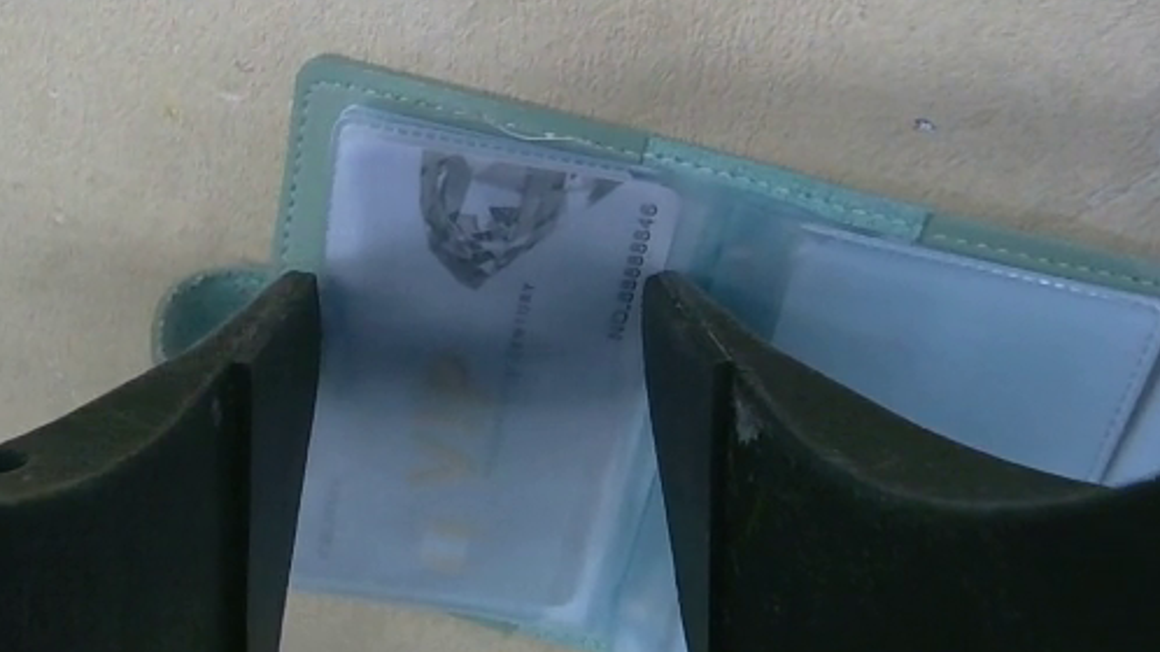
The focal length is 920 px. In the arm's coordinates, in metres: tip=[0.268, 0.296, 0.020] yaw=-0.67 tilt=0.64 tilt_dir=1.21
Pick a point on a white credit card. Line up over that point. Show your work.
White credit card: pixel (478, 445)
Spot straight below the gripper: (486, 289)
Offset right in the image ≈ -0.002 m
Offset up in the image ≈ -0.031 m
Image right, in the arm's axes = (cos(yaw), sin(yaw)) = (cos(-0.67), sin(-0.67)) = (0.784, -0.621)
Image up, in the arm's axes = (-sin(yaw), cos(yaw)) = (0.621, 0.784)
Move = offset right * image right + offset up * image up = -0.002 * (0.784, -0.621) + (-0.031) * (0.621, 0.784) = (-0.021, -0.023) m
New position = tip + move = (0.268, 0.296) + (-0.021, -0.023) = (0.247, 0.273) m
Length of the move = sqrt((-0.021)^2 + (-0.023)^2) = 0.031 m
Lined up to begin with (within 0.02 m)? 0.031 >= 0.02, so no
